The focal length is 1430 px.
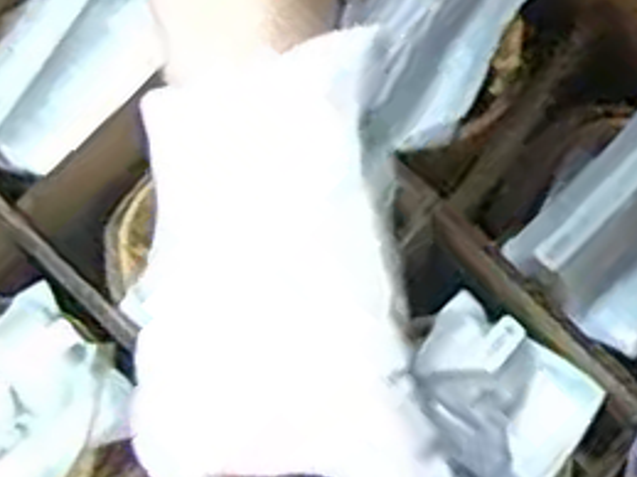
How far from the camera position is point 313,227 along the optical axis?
31.1cm

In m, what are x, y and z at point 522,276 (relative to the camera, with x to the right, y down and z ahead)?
(0.077, 0.014, 0.533)

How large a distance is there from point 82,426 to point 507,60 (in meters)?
0.213

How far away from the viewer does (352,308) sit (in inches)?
12.23

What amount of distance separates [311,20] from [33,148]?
12.09 inches

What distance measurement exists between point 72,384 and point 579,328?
187 mm

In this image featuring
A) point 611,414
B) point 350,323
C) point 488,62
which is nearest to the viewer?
point 350,323

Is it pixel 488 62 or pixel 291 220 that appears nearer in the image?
pixel 291 220

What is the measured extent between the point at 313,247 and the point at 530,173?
0.834ft

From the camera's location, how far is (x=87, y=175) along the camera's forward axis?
1.814 feet

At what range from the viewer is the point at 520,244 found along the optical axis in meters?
0.537

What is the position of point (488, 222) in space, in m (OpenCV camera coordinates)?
(0.065, -0.006, 0.546)

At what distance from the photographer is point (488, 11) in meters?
0.570

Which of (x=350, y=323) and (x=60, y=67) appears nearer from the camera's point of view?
(x=350, y=323)

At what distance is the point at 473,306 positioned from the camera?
20.56 inches

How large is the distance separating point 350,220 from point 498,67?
0.265 meters

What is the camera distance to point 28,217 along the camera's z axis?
0.546 m

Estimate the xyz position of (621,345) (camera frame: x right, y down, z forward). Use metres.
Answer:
(0.111, 0.039, 0.516)

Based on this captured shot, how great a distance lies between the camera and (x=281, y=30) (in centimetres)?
29.8

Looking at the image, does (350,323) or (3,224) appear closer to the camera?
(350,323)

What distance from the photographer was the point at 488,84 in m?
0.560

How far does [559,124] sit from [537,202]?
33 mm

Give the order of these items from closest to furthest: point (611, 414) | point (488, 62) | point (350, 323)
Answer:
point (350, 323), point (611, 414), point (488, 62)
